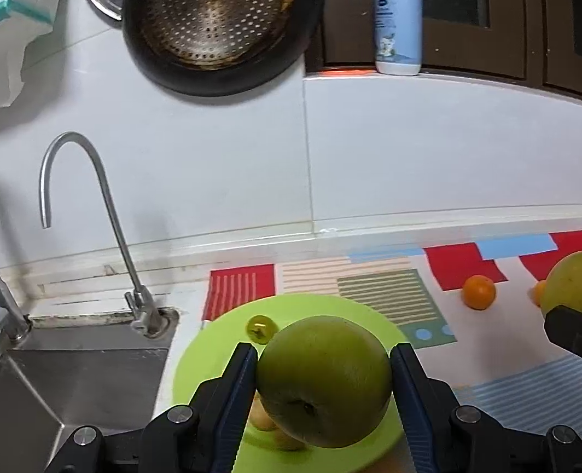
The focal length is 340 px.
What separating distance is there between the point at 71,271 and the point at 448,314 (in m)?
0.538

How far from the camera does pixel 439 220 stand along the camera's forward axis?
450 millimetres

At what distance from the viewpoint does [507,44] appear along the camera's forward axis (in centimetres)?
38.8

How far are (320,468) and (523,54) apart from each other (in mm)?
620

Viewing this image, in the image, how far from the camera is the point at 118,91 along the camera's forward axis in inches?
13.83

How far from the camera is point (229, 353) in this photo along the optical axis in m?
0.315

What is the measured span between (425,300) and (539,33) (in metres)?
0.494

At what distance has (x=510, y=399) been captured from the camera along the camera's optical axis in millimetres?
227

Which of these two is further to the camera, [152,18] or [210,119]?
[210,119]

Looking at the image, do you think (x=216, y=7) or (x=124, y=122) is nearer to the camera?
(x=216, y=7)

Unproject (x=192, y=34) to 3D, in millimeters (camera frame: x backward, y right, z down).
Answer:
(-294, -105, -209)

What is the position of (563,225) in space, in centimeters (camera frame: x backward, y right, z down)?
(-43.9, 46.3, -3.0)

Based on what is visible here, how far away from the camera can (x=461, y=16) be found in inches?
15.03

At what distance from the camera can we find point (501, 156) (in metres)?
0.409

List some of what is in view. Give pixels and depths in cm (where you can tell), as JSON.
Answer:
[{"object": "steel sink", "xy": [16, 402]}, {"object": "large green apple", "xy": [325, 383], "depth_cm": 9.3}, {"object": "lime green plate", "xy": [382, 451], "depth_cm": 19.7}, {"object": "soap bottle", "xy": [399, 30], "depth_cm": 34.0}]

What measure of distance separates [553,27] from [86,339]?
2.897ft

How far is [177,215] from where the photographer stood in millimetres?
435
